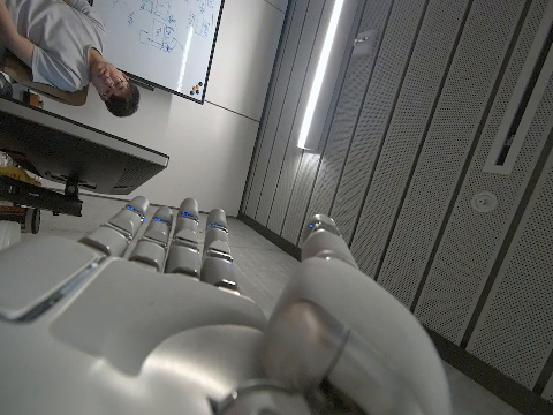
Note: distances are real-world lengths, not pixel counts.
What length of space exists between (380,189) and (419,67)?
1.872 feet

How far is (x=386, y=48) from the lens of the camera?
1.546 meters

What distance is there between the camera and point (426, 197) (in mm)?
1291

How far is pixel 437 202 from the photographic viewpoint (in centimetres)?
125.6

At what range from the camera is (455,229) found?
3.912 feet

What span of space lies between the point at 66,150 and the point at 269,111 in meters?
2.001

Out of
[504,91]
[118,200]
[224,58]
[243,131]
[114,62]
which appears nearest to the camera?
[504,91]

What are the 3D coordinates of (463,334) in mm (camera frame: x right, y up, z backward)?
(722, -466, -1128)

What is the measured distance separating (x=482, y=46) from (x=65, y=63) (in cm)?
185.4

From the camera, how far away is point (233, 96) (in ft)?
7.191

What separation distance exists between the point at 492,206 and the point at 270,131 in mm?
1582

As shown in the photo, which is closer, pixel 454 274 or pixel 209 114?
pixel 454 274

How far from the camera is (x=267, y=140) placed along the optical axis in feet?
7.515

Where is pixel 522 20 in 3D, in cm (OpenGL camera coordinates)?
(90.3, 64.8, -113.5)

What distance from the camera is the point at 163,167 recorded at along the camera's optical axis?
557mm

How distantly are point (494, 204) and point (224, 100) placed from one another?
6.051 ft

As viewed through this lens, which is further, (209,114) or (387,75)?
(209,114)

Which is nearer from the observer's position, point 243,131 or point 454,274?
point 454,274

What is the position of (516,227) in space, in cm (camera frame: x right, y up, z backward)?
(84.2, -6.9, -106.3)

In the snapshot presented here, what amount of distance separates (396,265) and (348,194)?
453mm

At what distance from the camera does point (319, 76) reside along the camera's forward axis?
172.4cm

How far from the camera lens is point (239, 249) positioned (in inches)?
65.20

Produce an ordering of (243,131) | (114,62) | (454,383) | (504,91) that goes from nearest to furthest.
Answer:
(454,383)
(504,91)
(114,62)
(243,131)
